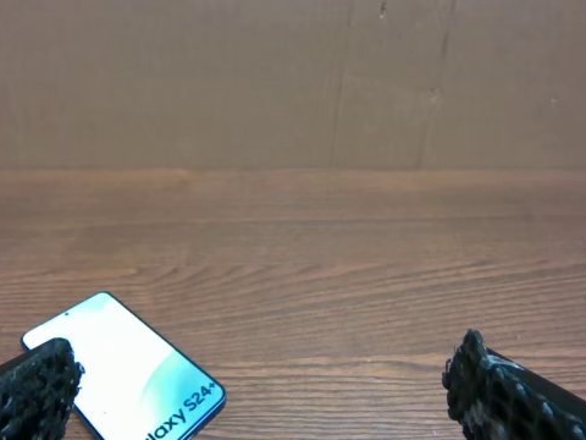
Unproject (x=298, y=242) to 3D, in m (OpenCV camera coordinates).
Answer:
(0.005, 0.025, 0.445)

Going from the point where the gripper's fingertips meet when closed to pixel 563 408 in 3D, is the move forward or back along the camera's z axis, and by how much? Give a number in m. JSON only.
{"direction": "back", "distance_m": 0.029}

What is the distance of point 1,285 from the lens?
354mm

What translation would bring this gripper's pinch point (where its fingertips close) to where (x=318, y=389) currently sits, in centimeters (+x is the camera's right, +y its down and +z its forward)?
(2.4, 8.7, 18.9)

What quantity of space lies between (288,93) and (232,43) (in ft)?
0.342

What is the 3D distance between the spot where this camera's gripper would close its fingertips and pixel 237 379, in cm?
21.1

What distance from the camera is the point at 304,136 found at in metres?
0.616

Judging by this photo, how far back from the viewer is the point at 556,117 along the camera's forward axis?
2.140ft

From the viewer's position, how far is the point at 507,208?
0.548 meters

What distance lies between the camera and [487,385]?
0.086m

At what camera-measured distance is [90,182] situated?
54.6 centimetres

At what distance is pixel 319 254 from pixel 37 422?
35.6cm

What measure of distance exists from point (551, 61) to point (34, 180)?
776 mm

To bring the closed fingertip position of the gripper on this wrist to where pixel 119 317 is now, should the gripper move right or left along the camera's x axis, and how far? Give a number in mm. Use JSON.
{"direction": "left", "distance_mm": 136}

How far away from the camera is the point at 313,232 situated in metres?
0.465

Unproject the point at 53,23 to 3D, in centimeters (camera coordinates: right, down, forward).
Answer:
(-31.2, -25.5, 49.5)

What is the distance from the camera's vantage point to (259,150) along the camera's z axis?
2.024 ft

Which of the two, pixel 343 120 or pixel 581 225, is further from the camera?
pixel 343 120

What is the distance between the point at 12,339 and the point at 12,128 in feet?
1.267

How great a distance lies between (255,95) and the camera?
576 millimetres

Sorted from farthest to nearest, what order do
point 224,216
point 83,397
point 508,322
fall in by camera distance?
point 224,216 > point 508,322 > point 83,397

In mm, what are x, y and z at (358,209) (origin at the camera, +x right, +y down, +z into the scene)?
(84, -14, 519)

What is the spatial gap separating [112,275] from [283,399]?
21.0 centimetres

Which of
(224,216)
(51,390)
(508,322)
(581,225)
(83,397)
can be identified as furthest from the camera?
(581,225)

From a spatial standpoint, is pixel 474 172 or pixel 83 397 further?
pixel 474 172

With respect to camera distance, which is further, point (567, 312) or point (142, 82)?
point (142, 82)

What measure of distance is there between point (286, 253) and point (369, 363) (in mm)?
154
